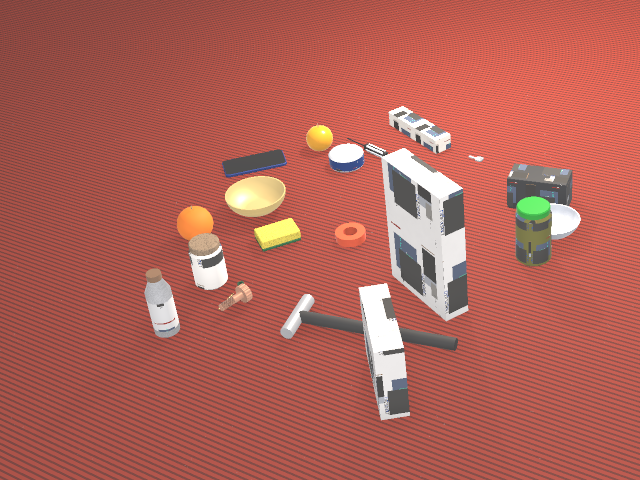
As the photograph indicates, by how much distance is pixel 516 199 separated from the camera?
2344 millimetres

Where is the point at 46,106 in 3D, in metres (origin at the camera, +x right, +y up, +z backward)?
(-0.781, 0.381, -3.041)

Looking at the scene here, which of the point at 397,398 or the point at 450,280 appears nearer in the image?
the point at 397,398

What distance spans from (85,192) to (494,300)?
3.562ft

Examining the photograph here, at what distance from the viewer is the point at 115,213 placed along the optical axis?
2532 millimetres

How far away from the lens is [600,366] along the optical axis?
1.924 metres

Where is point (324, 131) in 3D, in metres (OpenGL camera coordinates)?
(0.011, 0.268, -2.626)

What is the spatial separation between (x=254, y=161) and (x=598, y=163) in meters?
0.826

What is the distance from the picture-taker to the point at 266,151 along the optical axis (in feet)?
8.826

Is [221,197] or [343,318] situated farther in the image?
[221,197]

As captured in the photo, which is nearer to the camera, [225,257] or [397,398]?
[397,398]

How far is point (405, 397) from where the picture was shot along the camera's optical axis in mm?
1850

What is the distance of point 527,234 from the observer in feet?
7.003

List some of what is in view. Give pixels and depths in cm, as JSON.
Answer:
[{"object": "box", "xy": [426, 232], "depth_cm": 200.2}, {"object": "phone", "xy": [254, 163], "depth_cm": 263.2}]

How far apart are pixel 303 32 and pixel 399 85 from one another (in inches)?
19.39

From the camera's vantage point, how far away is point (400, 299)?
7.039 ft

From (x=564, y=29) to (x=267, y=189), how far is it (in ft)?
3.639

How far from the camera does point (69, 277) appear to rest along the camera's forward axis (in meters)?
2.339
